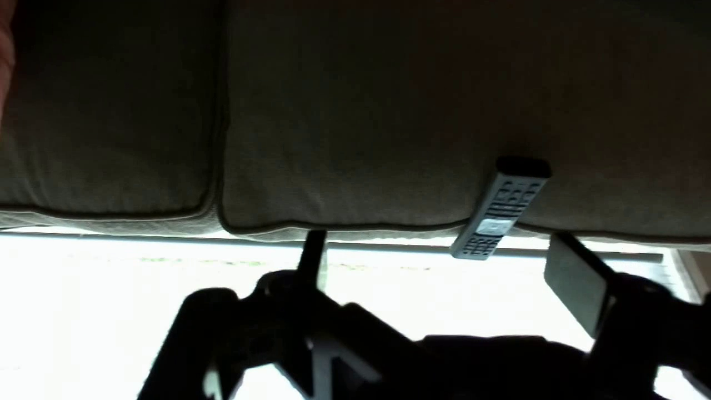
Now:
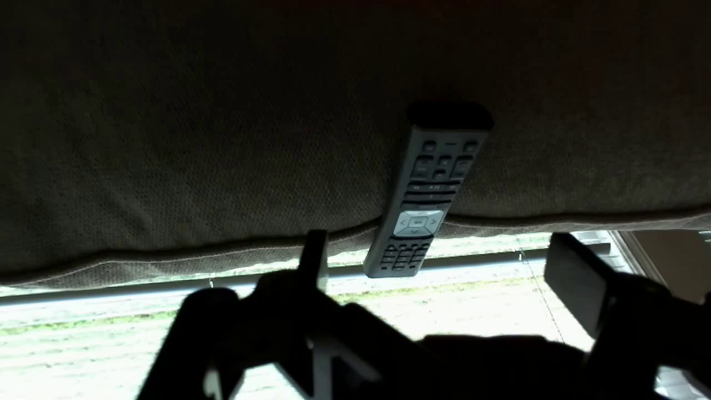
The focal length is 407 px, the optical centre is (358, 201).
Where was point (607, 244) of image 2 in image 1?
[660, 255]
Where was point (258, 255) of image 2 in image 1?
[380, 234]
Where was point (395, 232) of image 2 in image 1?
[477, 231]
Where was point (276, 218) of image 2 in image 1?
[399, 213]
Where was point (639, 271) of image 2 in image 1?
[687, 281]
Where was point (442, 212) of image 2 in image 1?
[511, 222]
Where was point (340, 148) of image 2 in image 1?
[448, 175]
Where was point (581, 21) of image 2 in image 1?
[628, 103]
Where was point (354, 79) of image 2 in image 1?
[462, 133]
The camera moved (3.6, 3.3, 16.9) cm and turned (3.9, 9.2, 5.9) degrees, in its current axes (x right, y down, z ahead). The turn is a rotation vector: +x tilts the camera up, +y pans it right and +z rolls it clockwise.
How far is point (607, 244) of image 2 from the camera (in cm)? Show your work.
Match in image 1: (660, 255)
Lens distortion: small
Corrected for the turn = (660, 255) rotated by (-3.9, -9.2, -5.9) degrees = (576, 251)
Shift in x = 576 − 607 = -31 px
Pixels from centre = 576 − 358 = 218 px
Depth = (focal length × move right − pixels from centre × move ahead) / shift = (407 × 3.6 − 218 × 16.9) / (-31) = (1465.2 − 3684.2) / (-31) = -2219 / (-31) = 71.6 cm
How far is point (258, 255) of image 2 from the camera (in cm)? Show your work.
Match in image 1: (380, 234)
Lens distortion: small
Corrected for the turn = (380, 234) rotated by (-3.9, -9.2, -5.9) degrees = (319, 263)
Shift in x = 319 − 258 = 61 px
Pixels from centre = 319 − 358 = -39 px
Depth = (focal length × move right − pixels from centre × move ahead) / shift = (407 × 3.6 − (-39) × 16.9) / 61 = (1465.2 − (-659.1)) / 61 = 2124.3 / 61 = 34.8 cm
